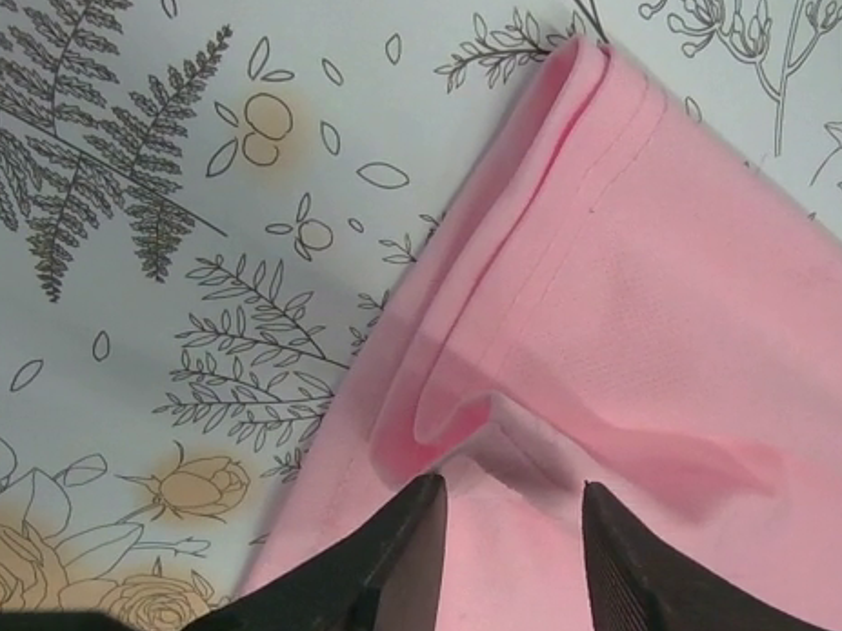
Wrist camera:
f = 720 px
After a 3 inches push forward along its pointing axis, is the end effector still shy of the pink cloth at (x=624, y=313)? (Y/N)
N
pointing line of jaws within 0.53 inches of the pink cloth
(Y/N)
N
